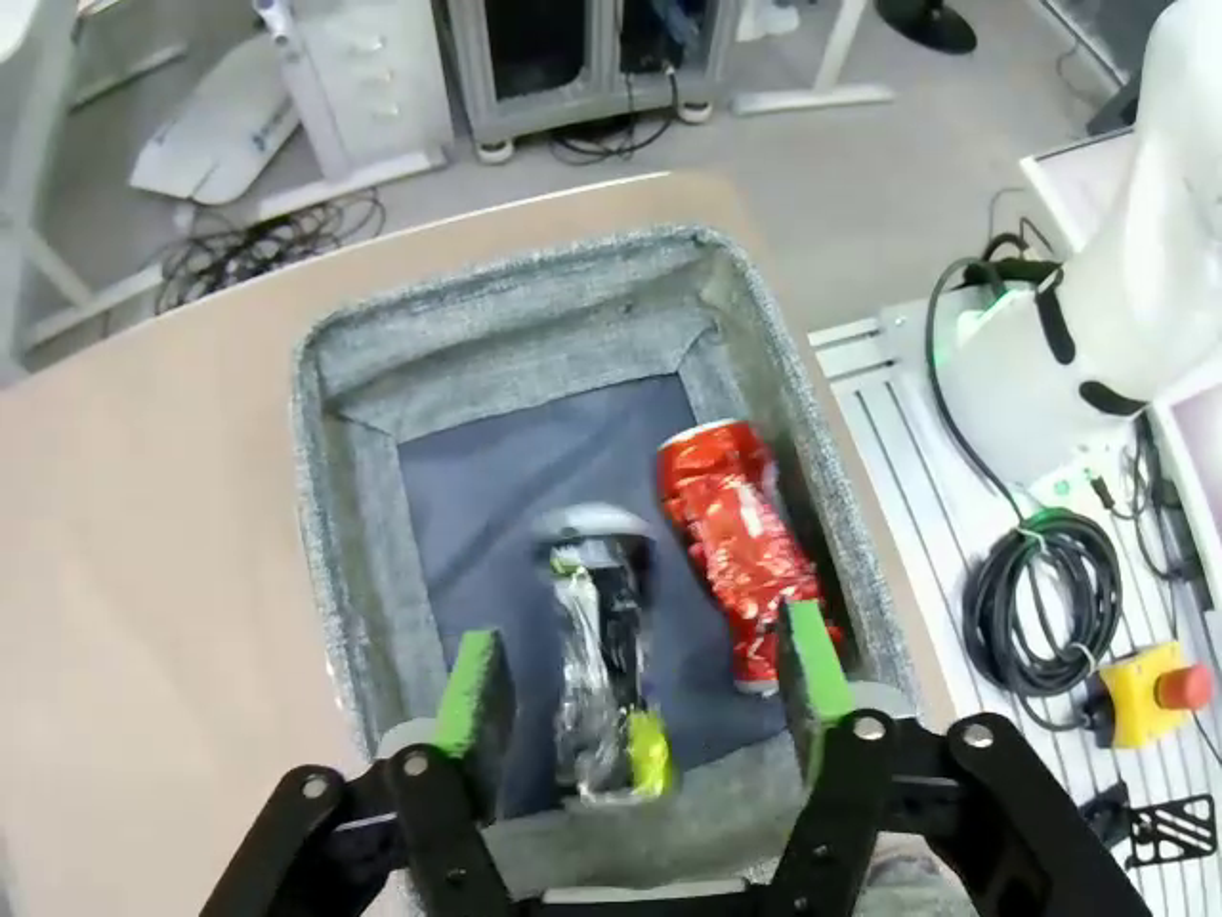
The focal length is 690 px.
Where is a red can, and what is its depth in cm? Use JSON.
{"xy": [736, 554], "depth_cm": 30.7}
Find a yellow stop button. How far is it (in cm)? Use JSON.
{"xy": [1144, 694], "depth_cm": 41.3}
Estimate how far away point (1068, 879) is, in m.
0.062
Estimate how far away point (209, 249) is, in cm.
136.0
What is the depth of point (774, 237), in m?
1.402
